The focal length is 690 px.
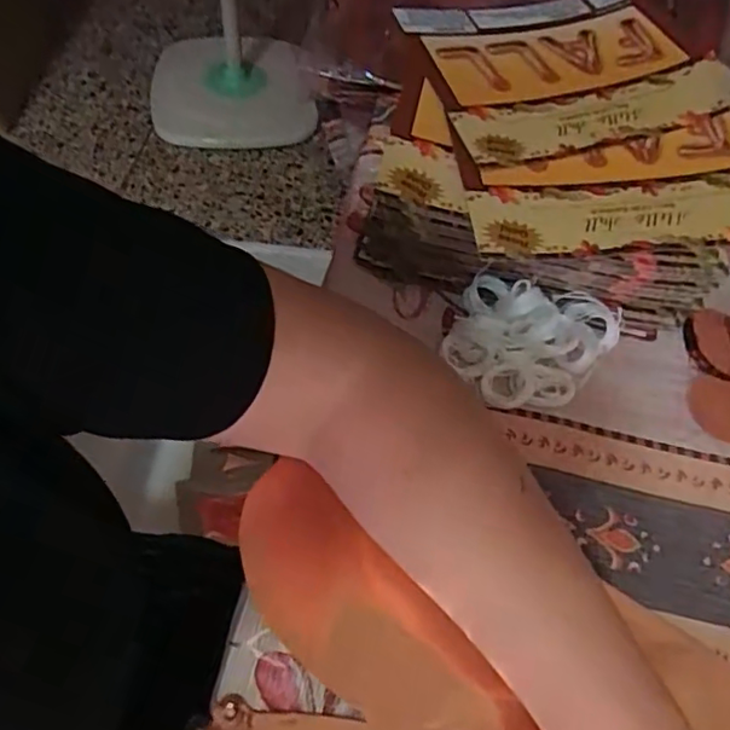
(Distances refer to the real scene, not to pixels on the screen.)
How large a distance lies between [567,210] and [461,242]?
64mm

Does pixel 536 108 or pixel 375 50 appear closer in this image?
pixel 536 108

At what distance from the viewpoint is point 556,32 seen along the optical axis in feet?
1.582

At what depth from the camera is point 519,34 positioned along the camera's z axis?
1.556 ft

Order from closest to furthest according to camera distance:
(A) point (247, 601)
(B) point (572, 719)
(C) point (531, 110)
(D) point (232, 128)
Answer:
(B) point (572, 719), (A) point (247, 601), (C) point (531, 110), (D) point (232, 128)

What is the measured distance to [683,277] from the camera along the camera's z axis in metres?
0.386

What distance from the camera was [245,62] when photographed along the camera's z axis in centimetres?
146.7

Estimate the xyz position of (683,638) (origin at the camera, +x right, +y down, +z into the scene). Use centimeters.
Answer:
(15.7, 13.5, 34.0)

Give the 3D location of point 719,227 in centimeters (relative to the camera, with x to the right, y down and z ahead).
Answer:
(19.8, -7.7, 38.5)

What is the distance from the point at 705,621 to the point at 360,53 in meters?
0.418

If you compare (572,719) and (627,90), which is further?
(627,90)

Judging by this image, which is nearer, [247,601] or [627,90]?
[247,601]

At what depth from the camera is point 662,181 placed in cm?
40.7

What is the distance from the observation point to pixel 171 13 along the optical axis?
5.109 feet

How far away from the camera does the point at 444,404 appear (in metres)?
0.297

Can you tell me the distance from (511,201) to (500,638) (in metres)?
0.234

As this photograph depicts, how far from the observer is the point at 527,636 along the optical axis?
29.7 cm

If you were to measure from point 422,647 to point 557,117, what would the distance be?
12.67 inches

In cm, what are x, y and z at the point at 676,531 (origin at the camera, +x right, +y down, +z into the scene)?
(16.6, 8.9, 36.9)

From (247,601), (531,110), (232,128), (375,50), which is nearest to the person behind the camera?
(247,601)

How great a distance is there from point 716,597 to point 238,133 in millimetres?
1373

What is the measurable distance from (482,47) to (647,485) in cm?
30.4

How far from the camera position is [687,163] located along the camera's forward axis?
41.5cm
